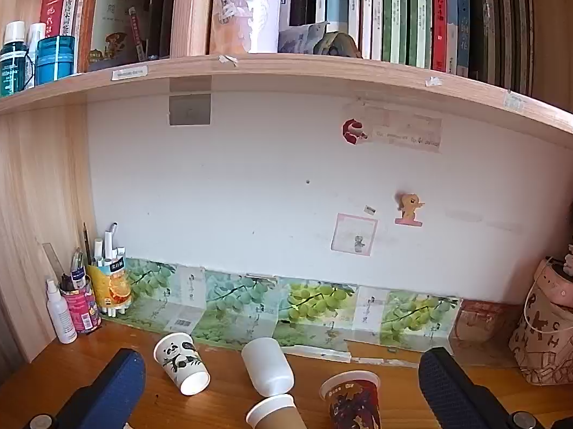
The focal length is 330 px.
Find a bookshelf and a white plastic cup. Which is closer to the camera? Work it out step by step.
Bookshelf: pixel (332, 74), depth ≈ 22.1 cm
White plastic cup: pixel (266, 366), depth ≈ 49.0 cm
Compare the depths: 22.1 < 49.0
Answer: bookshelf
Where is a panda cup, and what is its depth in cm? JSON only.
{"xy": [182, 362], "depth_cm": 47.7}
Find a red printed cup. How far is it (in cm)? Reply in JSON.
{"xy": [354, 416], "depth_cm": 38.7}
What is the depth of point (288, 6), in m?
0.306
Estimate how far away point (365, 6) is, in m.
0.299
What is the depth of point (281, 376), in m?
0.479
